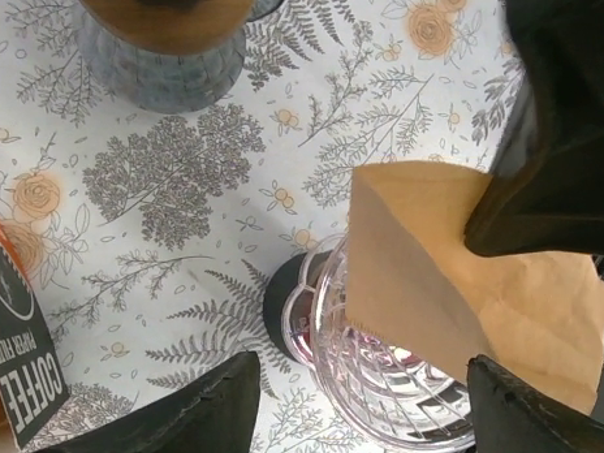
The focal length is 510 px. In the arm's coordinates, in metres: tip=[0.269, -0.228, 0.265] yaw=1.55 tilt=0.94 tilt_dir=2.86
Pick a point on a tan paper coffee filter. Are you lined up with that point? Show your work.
Tan paper coffee filter: at (470, 289)
Going straight down, the gripper lands at: (313, 350)
Error right in the picture ≈ 0.041 m
Error up in the picture ≈ 0.023 m
Picture right, in the arm's axes = (cos(yaw), sin(yaw)) = (cos(1.55), sin(1.55)) = (0.021, 1.000)
Picture up, in the arm's axes = (-sin(yaw), cos(yaw)) = (-1.000, 0.021)
Move = error right × picture right + error up × picture up = 0.041 × (0.021, 1.000) + 0.023 × (-1.000, 0.021) = (-0.022, 0.041) m
New position = tip + move = (0.269, -0.228) + (-0.022, 0.041) = (0.247, -0.187) m
Length of the move = √((-0.022)² + 0.041²) = 0.047 m
Lined up (within 0.02 m)? 0.047 ≥ 0.02, so no
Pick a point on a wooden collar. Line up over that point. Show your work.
Wooden collar: at (164, 34)
Going straight down, the gripper lands at: (313, 350)
Error right in the picture ≈ -0.063 m
Error up in the picture ≈ 0.160 m
Picture right, in the arm's axes = (cos(yaw), sin(yaw)) = (cos(1.55), sin(1.55)) = (0.021, 1.000)
Picture up, in the arm's axes = (-sin(yaw), cos(yaw)) = (-1.000, 0.021)
Move = error right × picture right + error up × picture up = -0.063 × (0.021, 1.000) + 0.160 × (-1.000, 0.021) = (-0.161, -0.060) m
New position = tip + move = (0.269, -0.228) + (-0.161, -0.060) = (0.108, -0.288) m
Length of the move = √((-0.161)² + (-0.060)²) = 0.172 m
Lined up already (within 0.02 m)? 0.172 ≥ 0.02, so no
